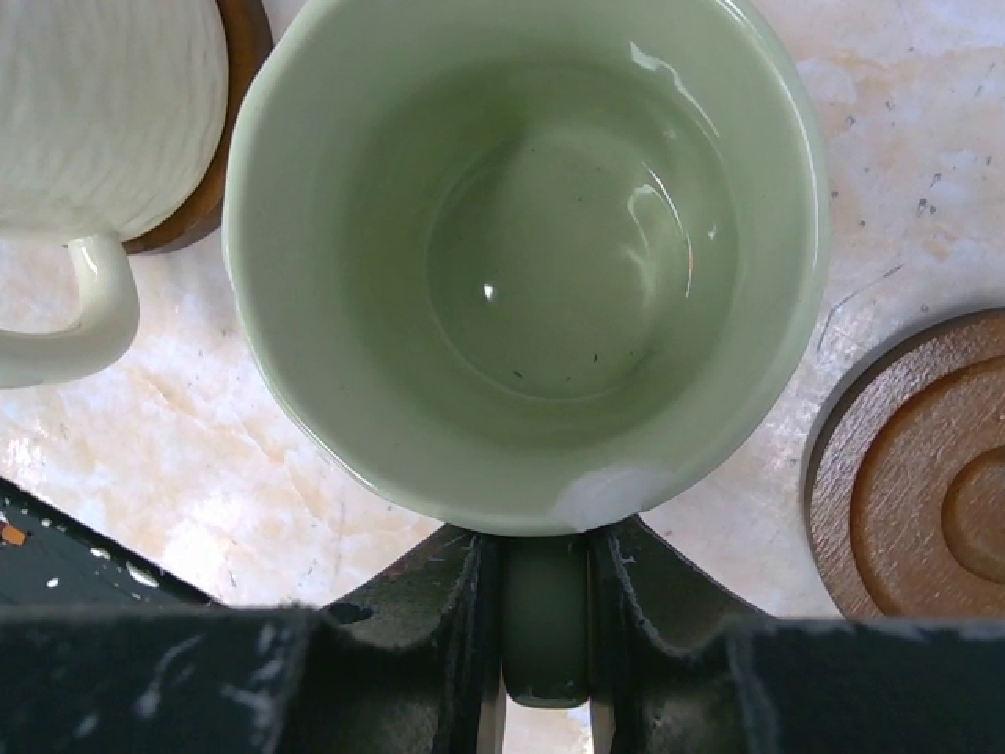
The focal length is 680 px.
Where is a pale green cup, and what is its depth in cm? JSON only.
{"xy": [528, 179], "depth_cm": 13.7}
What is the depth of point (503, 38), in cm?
11.0
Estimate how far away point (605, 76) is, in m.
0.117
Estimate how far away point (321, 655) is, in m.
0.033
